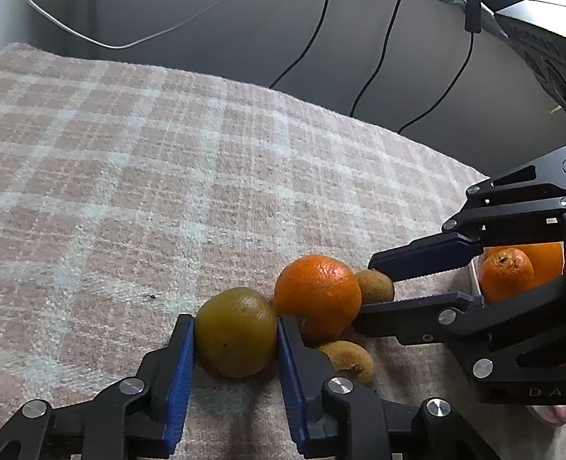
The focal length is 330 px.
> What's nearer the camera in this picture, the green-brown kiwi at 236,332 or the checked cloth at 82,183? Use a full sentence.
Of the two, the green-brown kiwi at 236,332 and the checked cloth at 82,183, the one nearest the camera is the green-brown kiwi.
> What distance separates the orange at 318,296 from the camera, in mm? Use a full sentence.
Measured from the camera, the orange at 318,296 is 125 millimetres away.
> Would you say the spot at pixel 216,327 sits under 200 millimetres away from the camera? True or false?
True.
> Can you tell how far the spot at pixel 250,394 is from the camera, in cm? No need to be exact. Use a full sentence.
Seen from the camera, the spot at pixel 250,394 lies at a depth of 12 centimetres.
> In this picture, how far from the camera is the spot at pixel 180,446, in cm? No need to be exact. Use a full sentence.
The depth of the spot at pixel 180,446 is 9 centimetres.
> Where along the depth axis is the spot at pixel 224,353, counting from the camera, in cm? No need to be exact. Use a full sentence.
The distance from the camera to the spot at pixel 224,353 is 11 centimetres.
